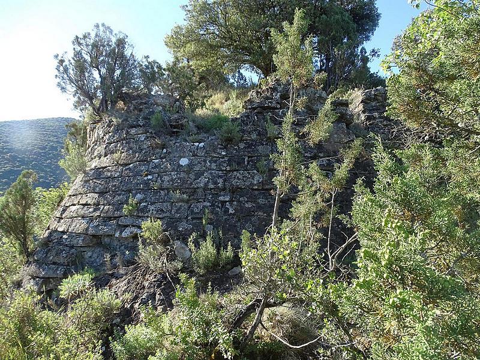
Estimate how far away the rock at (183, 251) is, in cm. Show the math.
Endpoints: (174, 243), (190, 256)
Real size ~ 34.3 cm
Apparent size = sqrt((190 - 174)**2 + (256 - 243)**2) = 21 px
Focal length ~ 290 px
Distance = focal length * real size / apparent size = 290 * 34.3 / 21 = 473.7 cm
